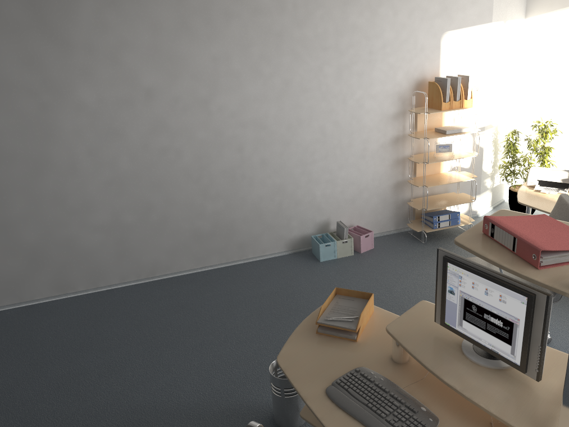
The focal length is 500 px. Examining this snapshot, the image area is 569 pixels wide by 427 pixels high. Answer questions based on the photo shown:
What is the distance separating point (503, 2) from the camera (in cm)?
520

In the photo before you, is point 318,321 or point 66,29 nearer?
point 318,321

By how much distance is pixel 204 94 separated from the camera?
14.9 ft

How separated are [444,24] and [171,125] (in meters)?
2.88

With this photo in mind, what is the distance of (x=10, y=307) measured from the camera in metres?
4.63

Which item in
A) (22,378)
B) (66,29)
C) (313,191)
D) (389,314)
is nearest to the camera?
(389,314)

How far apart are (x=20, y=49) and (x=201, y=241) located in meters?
2.28

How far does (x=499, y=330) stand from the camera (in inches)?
77.9

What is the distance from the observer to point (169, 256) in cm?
494

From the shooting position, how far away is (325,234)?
5251mm

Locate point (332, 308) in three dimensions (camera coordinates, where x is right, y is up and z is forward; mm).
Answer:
(261, -521, 2725)

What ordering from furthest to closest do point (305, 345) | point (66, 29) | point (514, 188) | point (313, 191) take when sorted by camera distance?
point (514, 188) → point (313, 191) → point (66, 29) → point (305, 345)

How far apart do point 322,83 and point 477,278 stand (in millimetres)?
3219

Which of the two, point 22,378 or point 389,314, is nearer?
point 389,314

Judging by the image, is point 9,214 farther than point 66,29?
Yes

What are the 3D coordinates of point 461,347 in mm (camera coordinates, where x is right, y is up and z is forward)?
(776, -586, 2178)

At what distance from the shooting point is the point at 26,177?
4.33 m

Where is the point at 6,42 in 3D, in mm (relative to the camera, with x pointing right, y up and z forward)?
(-2215, 1358, 3971)

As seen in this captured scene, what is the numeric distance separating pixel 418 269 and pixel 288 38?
97.8 inches

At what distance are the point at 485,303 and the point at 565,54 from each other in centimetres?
461

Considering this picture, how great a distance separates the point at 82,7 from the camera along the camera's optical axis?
404 cm

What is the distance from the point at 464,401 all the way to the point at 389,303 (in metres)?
2.12

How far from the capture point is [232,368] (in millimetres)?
3579
